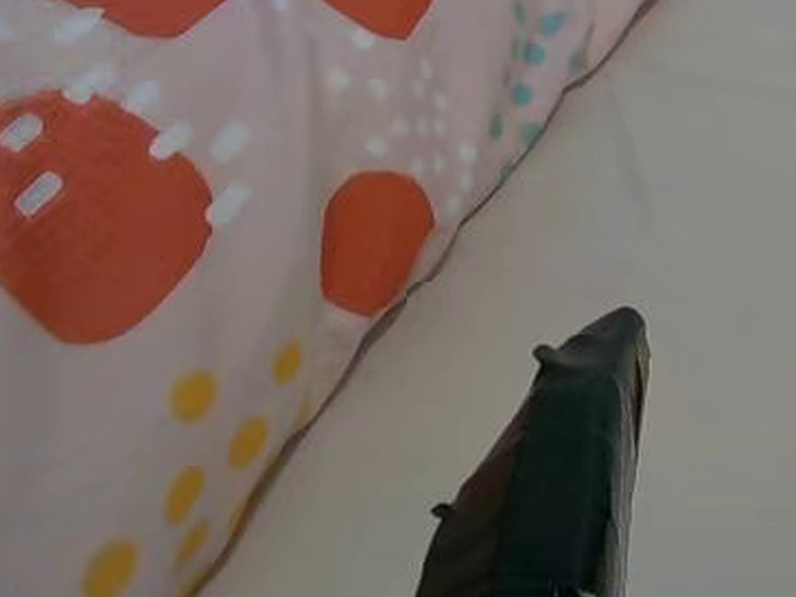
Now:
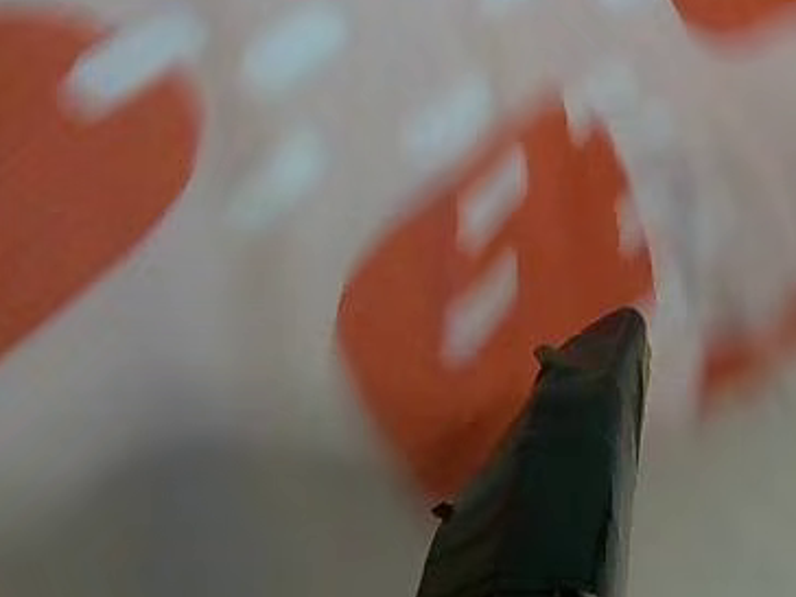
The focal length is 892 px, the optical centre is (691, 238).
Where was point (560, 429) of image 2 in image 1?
on the gripper
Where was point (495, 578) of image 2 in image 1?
on the gripper
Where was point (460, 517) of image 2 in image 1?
on the gripper
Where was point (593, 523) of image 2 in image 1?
on the gripper
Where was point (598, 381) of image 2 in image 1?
on the gripper
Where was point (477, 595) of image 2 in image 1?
on the gripper
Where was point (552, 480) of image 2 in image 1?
on the gripper
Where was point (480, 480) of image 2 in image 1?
on the gripper
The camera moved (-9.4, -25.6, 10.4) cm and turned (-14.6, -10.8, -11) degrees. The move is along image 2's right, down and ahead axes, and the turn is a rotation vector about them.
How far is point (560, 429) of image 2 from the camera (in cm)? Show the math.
In image 1: it moves with the camera, so can't triangulate
Estimated depth ≈ 7.6 cm
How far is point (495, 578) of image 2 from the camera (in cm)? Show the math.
In image 1: it moves with the camera, so can't triangulate
Estimated depth ≈ 6.6 cm
